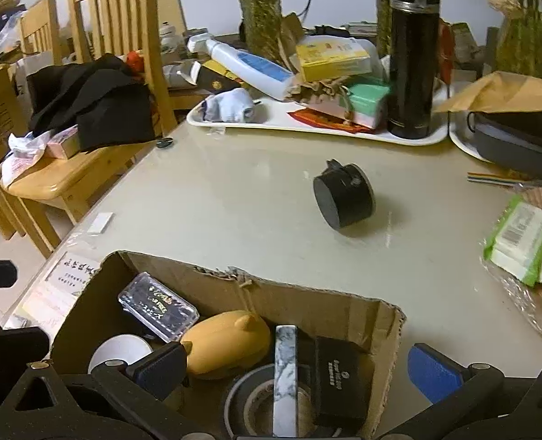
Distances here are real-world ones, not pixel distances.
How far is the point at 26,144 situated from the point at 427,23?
0.834 meters

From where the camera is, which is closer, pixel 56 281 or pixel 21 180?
pixel 56 281

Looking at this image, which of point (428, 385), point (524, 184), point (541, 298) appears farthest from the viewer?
point (524, 184)

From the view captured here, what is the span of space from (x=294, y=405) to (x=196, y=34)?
1.186 metres

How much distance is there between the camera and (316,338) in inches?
9.07

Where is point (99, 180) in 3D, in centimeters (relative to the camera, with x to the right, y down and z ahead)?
(-38.5, -9.8, 69.4)

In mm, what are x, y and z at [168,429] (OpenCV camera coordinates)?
(-21, 39, 54)

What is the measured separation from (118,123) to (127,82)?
0.108m

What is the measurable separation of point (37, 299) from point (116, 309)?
182 mm

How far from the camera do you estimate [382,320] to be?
201 mm

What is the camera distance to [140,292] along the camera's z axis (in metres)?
0.257

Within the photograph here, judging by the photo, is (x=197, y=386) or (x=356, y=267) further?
(x=356, y=267)

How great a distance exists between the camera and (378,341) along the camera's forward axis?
0.217 m

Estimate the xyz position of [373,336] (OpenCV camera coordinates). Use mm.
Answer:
(70, 80, 218)

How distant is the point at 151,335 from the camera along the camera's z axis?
25.8cm

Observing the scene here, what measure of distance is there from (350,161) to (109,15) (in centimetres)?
86.2

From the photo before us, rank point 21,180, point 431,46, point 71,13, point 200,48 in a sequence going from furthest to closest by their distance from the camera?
point 71,13
point 21,180
point 200,48
point 431,46

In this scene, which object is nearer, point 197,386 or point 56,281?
point 197,386

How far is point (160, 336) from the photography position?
234 mm

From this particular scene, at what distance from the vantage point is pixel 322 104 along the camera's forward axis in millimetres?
483

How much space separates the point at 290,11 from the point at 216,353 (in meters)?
1.171

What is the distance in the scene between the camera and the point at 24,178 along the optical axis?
0.673 metres

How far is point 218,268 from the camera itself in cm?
33.6
